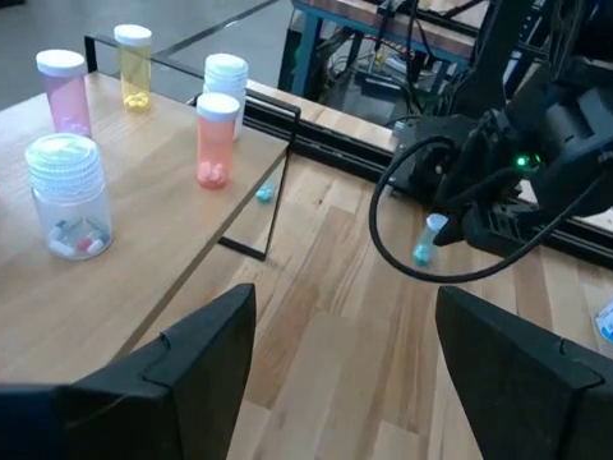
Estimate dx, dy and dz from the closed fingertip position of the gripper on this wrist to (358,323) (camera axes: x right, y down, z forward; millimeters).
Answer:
(40, 75, 309)

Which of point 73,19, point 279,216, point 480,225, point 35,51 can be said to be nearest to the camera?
point 480,225

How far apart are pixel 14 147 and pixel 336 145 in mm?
449

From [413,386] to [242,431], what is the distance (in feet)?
0.524

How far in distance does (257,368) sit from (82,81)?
25.8 centimetres

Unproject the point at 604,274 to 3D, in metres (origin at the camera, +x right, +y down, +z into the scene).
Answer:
(0.418, 0.062, 0.564)

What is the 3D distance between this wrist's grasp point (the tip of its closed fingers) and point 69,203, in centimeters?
16.4

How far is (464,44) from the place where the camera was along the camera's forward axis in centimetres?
135.7

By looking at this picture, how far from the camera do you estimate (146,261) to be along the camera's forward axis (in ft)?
0.775

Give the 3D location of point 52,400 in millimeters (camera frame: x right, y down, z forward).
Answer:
(-21, 14, 35)

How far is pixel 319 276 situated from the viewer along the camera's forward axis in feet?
1.499

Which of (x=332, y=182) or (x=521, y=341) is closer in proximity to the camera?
(x=521, y=341)

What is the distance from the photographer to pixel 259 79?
2740 millimetres

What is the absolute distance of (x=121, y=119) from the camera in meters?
0.337

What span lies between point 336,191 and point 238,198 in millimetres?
304

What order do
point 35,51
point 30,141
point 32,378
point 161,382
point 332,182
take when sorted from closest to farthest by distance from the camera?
point 161,382 < point 32,378 < point 30,141 < point 332,182 < point 35,51

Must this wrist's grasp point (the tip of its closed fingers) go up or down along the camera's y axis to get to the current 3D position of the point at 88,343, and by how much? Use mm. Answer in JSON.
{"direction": "down", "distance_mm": 33}

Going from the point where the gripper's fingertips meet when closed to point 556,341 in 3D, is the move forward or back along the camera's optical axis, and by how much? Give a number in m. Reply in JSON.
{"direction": "back", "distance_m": 0.037}

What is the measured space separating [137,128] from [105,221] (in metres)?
0.131

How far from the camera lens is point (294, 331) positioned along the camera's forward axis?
397mm

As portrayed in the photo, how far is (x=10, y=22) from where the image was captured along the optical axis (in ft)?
8.626

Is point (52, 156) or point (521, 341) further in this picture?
point (52, 156)

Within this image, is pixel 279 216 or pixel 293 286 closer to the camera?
pixel 293 286

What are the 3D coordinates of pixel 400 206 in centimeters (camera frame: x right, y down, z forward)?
(13.3, -3.3, 58.6)

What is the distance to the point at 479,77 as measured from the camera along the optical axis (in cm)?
49.7

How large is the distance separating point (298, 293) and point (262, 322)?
2.12 inches

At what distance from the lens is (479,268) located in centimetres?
51.9
